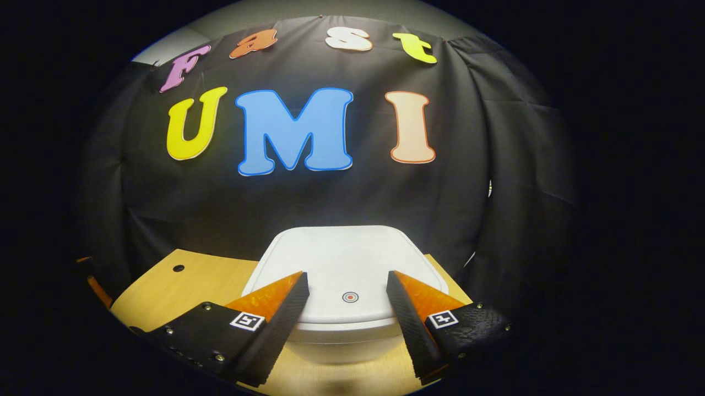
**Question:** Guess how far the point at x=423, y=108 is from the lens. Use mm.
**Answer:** 471 mm

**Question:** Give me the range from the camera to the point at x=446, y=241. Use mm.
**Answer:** 607 mm

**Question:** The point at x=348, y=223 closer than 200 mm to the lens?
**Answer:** no

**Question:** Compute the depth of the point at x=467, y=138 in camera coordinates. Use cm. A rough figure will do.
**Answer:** 51 cm

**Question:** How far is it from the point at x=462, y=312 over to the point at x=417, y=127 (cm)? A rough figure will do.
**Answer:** 57 cm

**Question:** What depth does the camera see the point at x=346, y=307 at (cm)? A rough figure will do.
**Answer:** 12 cm

